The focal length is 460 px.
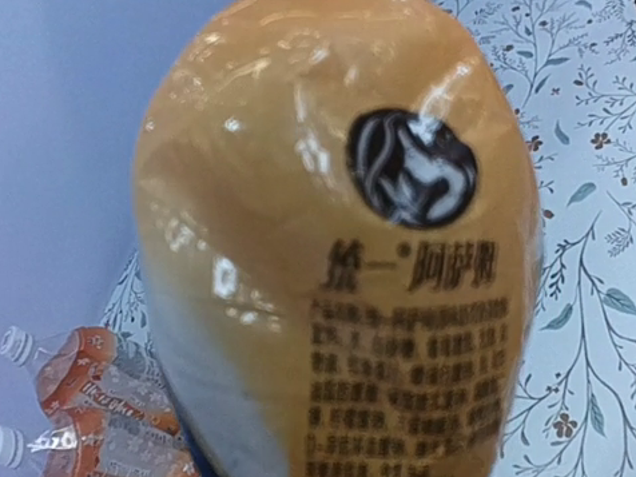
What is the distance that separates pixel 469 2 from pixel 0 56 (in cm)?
68.4

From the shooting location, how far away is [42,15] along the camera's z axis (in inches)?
22.33

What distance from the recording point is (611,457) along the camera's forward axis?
22.0cm

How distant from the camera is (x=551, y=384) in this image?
270 mm

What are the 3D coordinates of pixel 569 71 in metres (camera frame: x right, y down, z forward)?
(0.252, -0.165, 0.386)

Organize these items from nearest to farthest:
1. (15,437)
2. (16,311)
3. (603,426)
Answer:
(603,426) → (15,437) → (16,311)

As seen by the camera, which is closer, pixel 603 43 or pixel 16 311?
pixel 603 43

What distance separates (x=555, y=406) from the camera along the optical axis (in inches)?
10.23

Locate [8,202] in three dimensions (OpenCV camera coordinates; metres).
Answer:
(-0.447, -0.045, 0.554)

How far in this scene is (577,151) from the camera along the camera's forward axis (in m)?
0.342

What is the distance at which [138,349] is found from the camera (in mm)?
402

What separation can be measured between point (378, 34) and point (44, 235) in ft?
2.273

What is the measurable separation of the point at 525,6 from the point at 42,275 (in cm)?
76.2

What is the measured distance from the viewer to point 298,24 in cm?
4.3

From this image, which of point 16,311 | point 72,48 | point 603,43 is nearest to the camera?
point 603,43

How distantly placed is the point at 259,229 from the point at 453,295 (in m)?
0.019

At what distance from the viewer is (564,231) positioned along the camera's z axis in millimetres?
317

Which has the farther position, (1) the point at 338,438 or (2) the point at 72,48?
(2) the point at 72,48

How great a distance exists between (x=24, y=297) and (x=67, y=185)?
0.598 ft

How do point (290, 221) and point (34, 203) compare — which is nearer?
point (290, 221)

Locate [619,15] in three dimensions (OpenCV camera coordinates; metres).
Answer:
(0.330, -0.241, 0.380)

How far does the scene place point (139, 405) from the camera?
0.395 meters

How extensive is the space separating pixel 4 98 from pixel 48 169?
12.9 centimetres
